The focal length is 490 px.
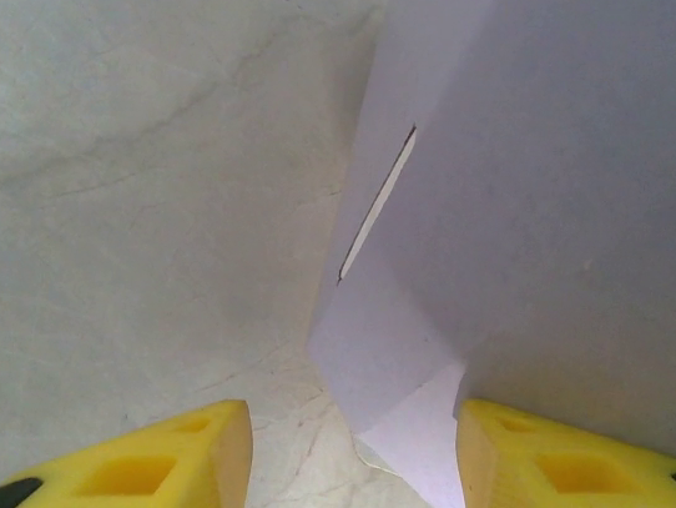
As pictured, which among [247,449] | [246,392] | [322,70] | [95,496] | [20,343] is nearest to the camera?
[95,496]

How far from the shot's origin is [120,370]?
0.589ft

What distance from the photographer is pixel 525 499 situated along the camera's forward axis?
61 mm

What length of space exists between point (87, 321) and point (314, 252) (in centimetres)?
9.9

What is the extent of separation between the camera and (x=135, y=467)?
73 mm

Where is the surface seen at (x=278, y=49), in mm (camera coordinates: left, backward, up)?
(31, -254, 107)

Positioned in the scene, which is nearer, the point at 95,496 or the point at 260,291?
the point at 95,496

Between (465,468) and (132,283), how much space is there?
0.145 metres

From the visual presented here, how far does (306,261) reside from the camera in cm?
22.8

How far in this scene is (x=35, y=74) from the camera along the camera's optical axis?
0.192 meters

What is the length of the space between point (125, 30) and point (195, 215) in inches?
3.52

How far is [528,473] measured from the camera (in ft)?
0.212

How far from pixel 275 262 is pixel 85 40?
12.3cm

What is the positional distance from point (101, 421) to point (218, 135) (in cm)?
12.6

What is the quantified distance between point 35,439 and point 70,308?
0.044m

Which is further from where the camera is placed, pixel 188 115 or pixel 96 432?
pixel 188 115

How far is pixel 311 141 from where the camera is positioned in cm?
24.7

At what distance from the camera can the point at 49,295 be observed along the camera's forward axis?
175 millimetres

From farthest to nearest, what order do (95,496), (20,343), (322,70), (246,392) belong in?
(322,70), (246,392), (20,343), (95,496)

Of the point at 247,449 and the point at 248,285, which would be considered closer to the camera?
the point at 247,449

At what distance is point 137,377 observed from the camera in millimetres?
181

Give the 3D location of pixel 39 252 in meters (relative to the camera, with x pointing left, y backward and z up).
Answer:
(0.107, -0.177, 0.001)

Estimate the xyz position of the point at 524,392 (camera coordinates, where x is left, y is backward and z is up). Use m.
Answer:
(-0.032, -0.084, -0.024)
